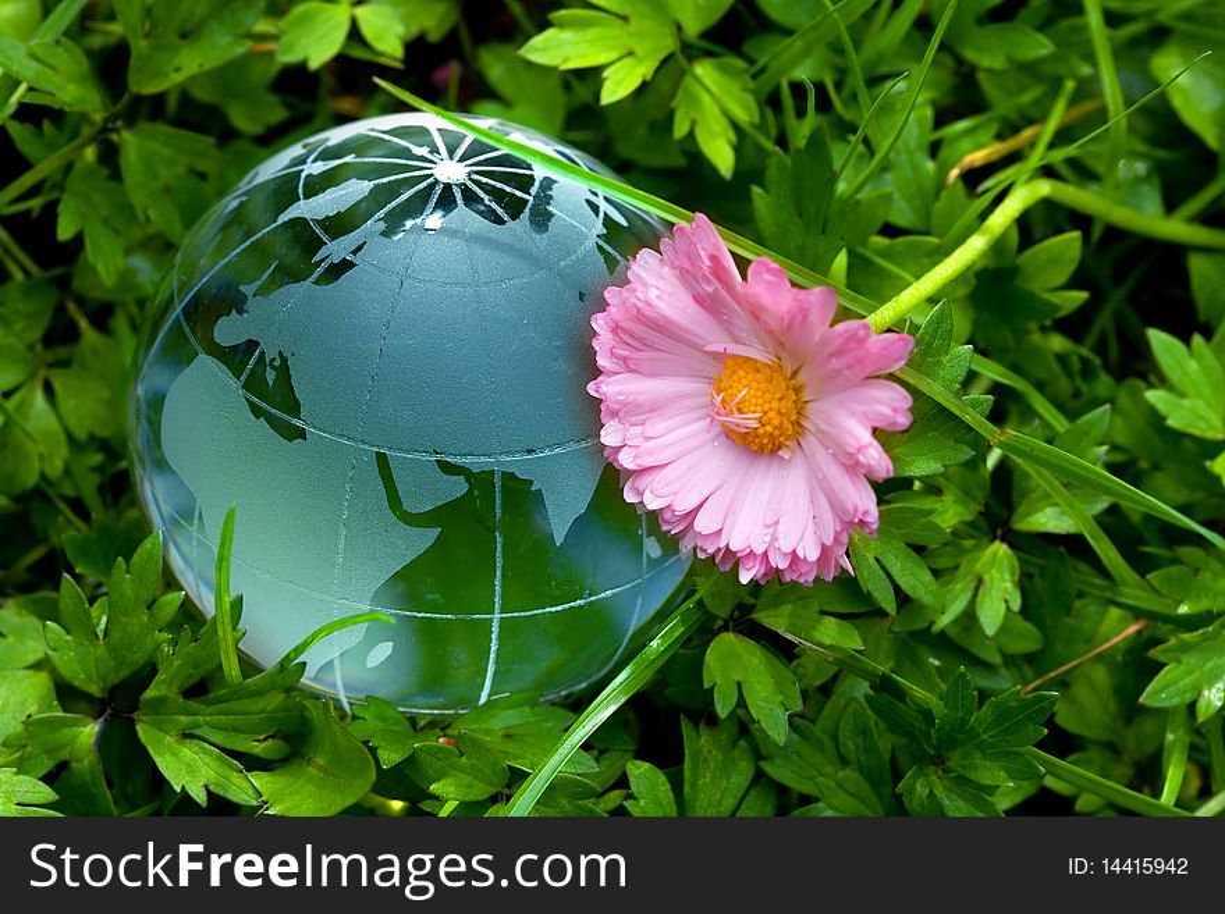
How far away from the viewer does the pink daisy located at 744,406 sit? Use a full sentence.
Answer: The pink daisy located at 744,406 has a depth from the camera of 0.207 meters.
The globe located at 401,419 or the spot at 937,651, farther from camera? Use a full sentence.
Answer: Seen from the camera, of the globe located at 401,419 and the spot at 937,651 the further one is the spot at 937,651.
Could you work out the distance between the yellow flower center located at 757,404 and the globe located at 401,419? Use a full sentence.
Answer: The distance of the yellow flower center located at 757,404 from the globe located at 401,419 is about 0.038 meters.
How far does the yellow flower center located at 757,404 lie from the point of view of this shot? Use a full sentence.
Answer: The camera is separated from the yellow flower center located at 757,404 by 0.207 meters.
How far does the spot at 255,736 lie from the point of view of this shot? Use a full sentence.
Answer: Relative to the camera, the spot at 255,736 sits at a depth of 0.222 meters.
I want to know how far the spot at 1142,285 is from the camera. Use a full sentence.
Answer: Judging by eye, the spot at 1142,285 is 0.293 meters from the camera.
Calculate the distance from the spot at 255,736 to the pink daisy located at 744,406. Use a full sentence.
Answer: From the spot at 255,736 to the pink daisy located at 744,406 it is 0.068 meters.
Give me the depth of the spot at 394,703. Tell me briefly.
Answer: The spot at 394,703 is at a depth of 0.225 meters.
